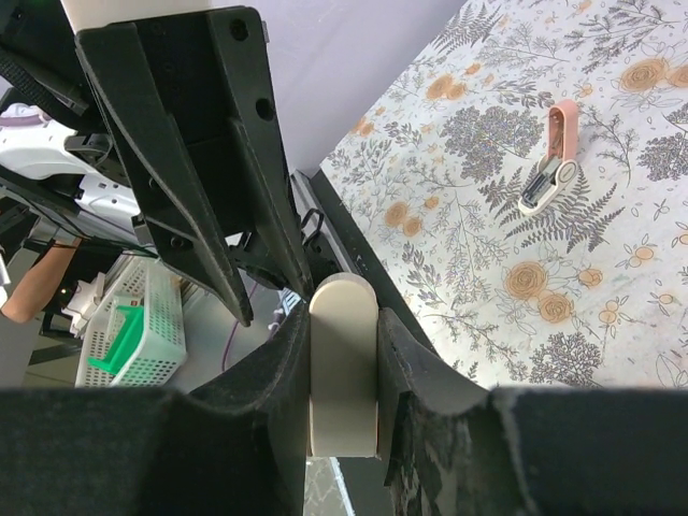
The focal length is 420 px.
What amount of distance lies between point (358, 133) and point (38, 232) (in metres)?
0.58

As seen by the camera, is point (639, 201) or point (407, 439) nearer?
point (407, 439)

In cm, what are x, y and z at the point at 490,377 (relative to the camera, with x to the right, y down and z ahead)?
(13.2, 10.6, 38.6)

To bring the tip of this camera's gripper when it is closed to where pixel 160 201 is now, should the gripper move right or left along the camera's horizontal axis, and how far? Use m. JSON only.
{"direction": "left", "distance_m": 0.083}

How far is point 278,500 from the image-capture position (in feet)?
0.25

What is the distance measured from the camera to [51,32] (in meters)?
0.21

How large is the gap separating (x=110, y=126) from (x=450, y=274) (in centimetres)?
37.4

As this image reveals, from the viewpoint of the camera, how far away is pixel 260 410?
0.197 feet

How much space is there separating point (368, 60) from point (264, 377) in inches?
30.43

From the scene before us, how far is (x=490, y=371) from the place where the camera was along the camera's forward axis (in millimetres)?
389

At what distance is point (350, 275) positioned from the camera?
0.14m

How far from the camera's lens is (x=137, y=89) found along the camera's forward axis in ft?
0.52

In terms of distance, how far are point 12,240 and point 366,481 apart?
0.71 m

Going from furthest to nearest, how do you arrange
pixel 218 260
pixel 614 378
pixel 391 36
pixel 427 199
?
1. pixel 391 36
2. pixel 427 199
3. pixel 614 378
4. pixel 218 260

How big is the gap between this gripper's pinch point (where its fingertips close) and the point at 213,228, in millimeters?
59

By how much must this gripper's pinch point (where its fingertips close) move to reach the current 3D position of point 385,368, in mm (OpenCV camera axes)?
(10, 8, -43)

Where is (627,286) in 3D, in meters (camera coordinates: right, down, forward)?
(0.229, 0.019, 0.342)

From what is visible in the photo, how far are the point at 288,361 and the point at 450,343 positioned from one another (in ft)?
1.19

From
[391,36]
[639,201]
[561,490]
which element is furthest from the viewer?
[391,36]

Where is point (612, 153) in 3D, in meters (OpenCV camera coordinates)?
(0.254, -0.106, 0.401)

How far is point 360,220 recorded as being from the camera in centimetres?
62.1

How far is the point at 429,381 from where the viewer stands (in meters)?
0.08

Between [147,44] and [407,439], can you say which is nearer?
[407,439]

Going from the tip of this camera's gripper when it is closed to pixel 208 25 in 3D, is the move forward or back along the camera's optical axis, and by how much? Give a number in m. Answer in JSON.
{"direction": "forward", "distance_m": 0.024}

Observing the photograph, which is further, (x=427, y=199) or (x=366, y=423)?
(x=427, y=199)

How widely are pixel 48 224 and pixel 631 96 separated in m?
0.85

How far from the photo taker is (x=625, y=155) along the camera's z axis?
391 mm
